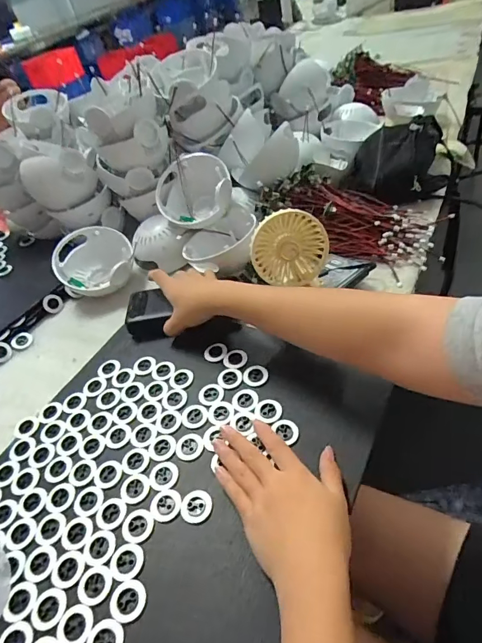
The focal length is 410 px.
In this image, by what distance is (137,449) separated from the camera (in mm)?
425

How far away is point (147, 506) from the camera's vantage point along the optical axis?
1.250 feet

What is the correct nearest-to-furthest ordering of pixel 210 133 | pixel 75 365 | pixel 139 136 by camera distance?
1. pixel 75 365
2. pixel 139 136
3. pixel 210 133

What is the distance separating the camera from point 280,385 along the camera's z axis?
458mm

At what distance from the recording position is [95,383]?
0.503 m

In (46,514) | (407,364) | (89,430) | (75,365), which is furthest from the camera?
(75,365)

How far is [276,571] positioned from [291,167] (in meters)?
0.569

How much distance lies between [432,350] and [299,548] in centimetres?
18.1

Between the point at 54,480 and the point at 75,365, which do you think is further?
the point at 75,365

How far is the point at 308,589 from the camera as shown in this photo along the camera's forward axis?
285mm

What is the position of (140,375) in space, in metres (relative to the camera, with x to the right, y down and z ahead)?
(-0.123, 0.065, 0.501)

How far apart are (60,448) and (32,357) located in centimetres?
18.3

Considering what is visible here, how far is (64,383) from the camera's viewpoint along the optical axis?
52.0cm

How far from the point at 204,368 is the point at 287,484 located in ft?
0.628

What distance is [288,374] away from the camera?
0.462m

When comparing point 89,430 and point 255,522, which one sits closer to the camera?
point 255,522

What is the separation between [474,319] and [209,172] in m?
0.454

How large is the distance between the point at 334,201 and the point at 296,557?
509 millimetres

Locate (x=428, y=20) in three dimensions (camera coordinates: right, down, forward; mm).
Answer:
(752, -1211, 1662)

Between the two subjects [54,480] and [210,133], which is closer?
[54,480]

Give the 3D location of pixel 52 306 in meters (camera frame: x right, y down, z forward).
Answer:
(-0.288, -0.024, 0.632)

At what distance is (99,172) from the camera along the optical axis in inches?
26.03

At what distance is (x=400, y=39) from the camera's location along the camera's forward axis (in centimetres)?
141.8
